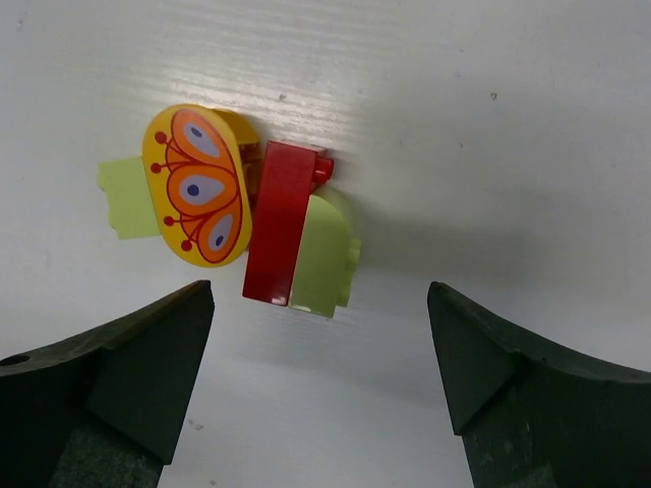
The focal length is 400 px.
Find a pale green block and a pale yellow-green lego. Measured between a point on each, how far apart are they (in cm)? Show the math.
Pale green block: pixel (120, 178), depth ≈ 15.5 cm
Pale yellow-green lego: pixel (329, 251), depth ≈ 15.4 cm
Difference across the image ≈ 8.6 cm
Depth difference = 15.5 - 15.4 = 0.1 cm
Total distance = √(difference across the image² + depth difference²) = √(8.6² + 0.1²) = 8.6 cm
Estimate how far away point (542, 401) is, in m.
0.068
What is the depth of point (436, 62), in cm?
16.1
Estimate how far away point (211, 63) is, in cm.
17.0
